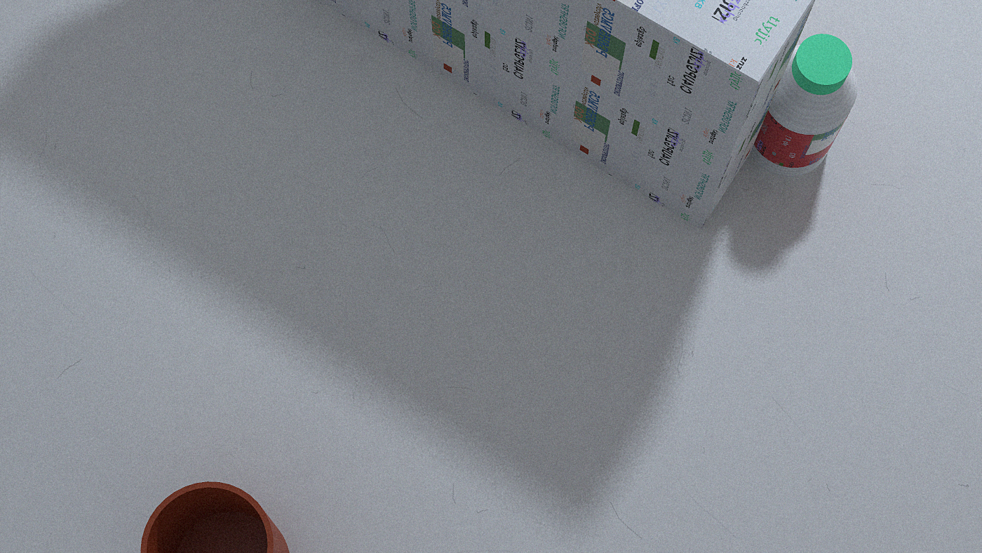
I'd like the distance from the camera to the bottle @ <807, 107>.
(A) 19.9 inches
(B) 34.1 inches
B
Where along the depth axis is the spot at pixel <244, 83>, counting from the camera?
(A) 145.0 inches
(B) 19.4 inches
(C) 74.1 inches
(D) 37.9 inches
D
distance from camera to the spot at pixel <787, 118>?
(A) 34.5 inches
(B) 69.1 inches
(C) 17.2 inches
A
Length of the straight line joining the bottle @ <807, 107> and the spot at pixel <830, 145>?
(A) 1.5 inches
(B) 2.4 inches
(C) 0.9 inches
B
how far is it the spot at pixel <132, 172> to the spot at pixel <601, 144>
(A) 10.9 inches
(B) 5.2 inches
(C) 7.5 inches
A
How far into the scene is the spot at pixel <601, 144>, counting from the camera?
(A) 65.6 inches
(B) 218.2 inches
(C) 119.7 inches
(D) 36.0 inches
D
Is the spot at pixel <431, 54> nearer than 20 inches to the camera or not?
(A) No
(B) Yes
A
